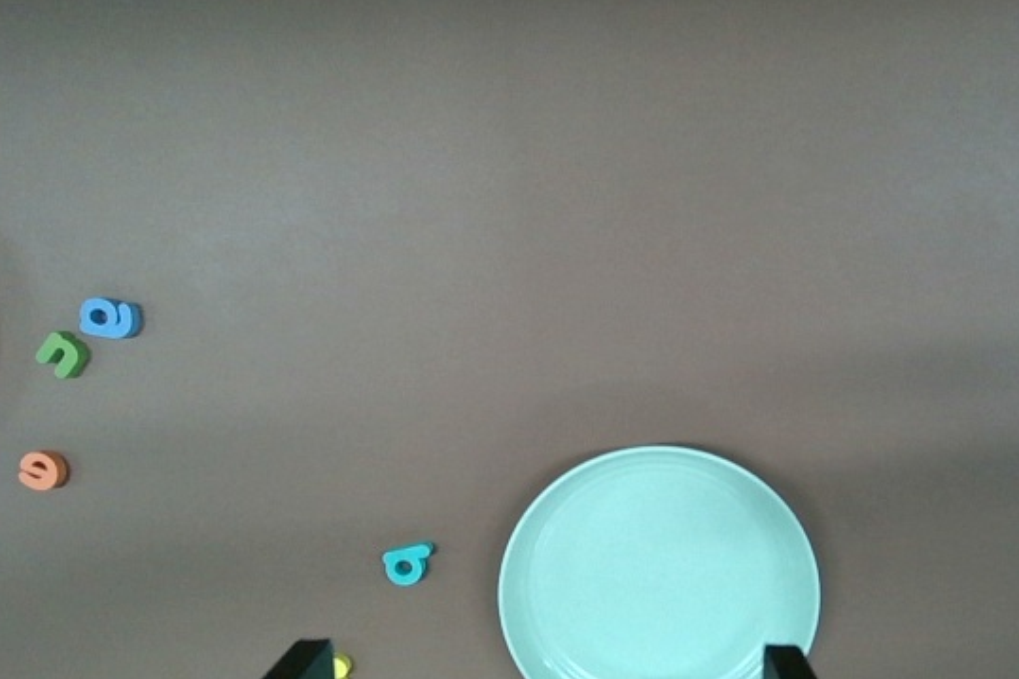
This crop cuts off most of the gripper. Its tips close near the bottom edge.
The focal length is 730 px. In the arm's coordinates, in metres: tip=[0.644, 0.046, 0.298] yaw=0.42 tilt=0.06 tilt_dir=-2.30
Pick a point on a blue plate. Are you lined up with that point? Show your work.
Blue plate: pixel (660, 562)
Spot straight below the gripper: (607, 423)
Offset right in the image ≈ 0.033 m
Offset up in the image ≈ -0.090 m
Image right, in the arm's axes = (cos(yaw), sin(yaw)) = (cos(0.42), sin(0.42)) = (0.913, 0.408)
Image up, in the arm's axes = (-sin(yaw), cos(yaw)) = (-0.408, 0.913)
Move = offset right × image right + offset up × image up = 0.033 × (0.913, 0.408) + (-0.090) × (-0.408, 0.913) = (0.067, -0.069) m
New position = tip + move = (0.644, 0.046) + (0.067, -0.069) = (0.711, -0.023) m
Length of the move = √(0.067² + (-0.069)²) = 0.096 m
Lined up (within 0.02 m)? 0.096 ≥ 0.02, so no
